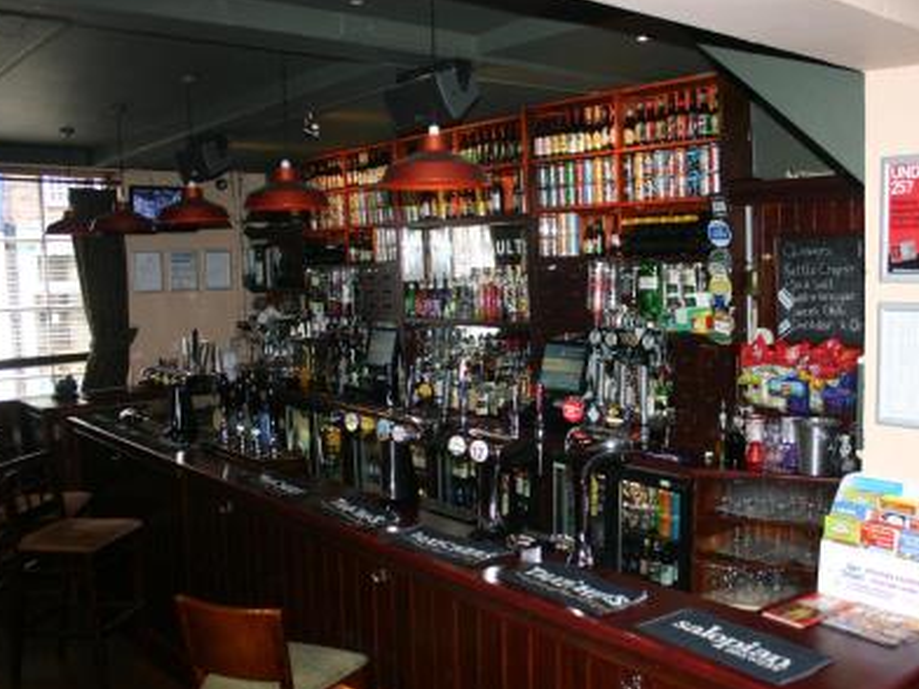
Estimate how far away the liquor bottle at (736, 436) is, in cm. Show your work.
Edge pixels: (736, 410), (736, 469)
True size ≈ 26.2 cm
Size in pixels = 469 - 410 = 59 px
Focal length ≈ 930 px
Distance from the camera = focal length * true size / size in pixels = 930 * 26.2 / 59 = 413.0 cm
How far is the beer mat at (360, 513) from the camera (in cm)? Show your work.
Edge pixels: (327, 499), (394, 527)
True size ≈ 26.7 cm
Size in pixels = sqrt((394 - 327)^2 + (527 - 499)^2) = 73 px
Distance from the camera = focal length * true size / size in pixels = 930 * 26.7 / 73 = 340.2 cm
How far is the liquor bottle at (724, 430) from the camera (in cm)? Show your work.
Edge pixels: (725, 401), (721, 467)
True size ≈ 30.2 cm
Size in pixels = sqrt((725 - 721)^2 + (467 - 401)^2) = 66 px
Distance from the camera = focal length * true size / size in pixels = 930 * 30.2 / 66 = 425.5 cm
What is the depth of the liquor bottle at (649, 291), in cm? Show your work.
Edge pixels: (645, 261), (652, 321)
True size ≈ 34.2 cm
Size in pixels = sqrt((652 - 645)^2 + (321 - 261)^2) = 60 px
Distance from the camera = focal length * true size / size in pixels = 930 * 34.2 / 60 = 530.1 cm
